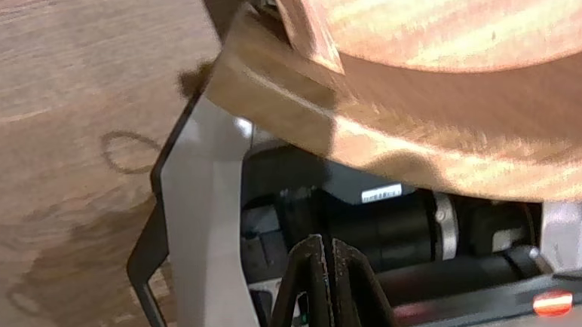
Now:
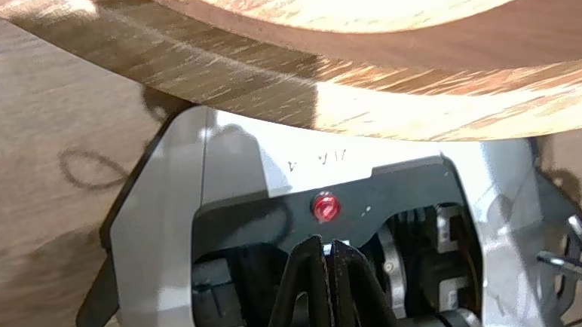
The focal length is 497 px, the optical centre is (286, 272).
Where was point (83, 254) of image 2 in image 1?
[131, 209]
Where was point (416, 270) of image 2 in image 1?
[468, 222]
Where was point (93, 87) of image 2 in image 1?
[141, 38]
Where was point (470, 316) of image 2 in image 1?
[532, 250]
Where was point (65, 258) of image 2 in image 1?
[113, 213]
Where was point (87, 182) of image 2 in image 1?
[135, 137]
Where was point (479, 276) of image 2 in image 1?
[537, 222]
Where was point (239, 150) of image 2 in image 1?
hidden
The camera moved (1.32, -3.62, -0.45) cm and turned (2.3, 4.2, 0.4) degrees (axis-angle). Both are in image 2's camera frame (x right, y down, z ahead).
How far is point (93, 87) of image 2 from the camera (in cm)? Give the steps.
Same point in image 1: (141, 38)
Lens distortion: small
With the camera's turn undone = (141, 38) rotated by (-2.3, -4.2, -0.4) degrees = (102, 58)
Parallax in y = 58 - 87 = -29 px
Pixels from centre = 58 - 272 = -214 px
Depth = (focal length * move down - pixels from centre * move ahead) / parallax = (497 * (-3.62) - (-214) * (-0.45)) / (-29) = (-1799.14 - 96.3) / (-29) = -1895.44 / (-29) = 65.4 cm
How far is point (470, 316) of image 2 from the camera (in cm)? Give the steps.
Same point in image 1: (532, 250)
Lens distortion: small
With the camera's turn undone = (532, 250) rotated by (-2.3, -4.2, -0.4) degrees = (488, 269)
Parallax in y = 269 - 316 = -47 px
Pixels from centre = 269 - 272 = -3 px
Depth = (focal length * move down - pixels from centre * move ahead) / parallax = (497 * (-3.62) - (-3) * (-0.45)) / (-47) = (-1799.14 - 1.35) / (-47) = -1800.49 / (-47) = 38.3 cm
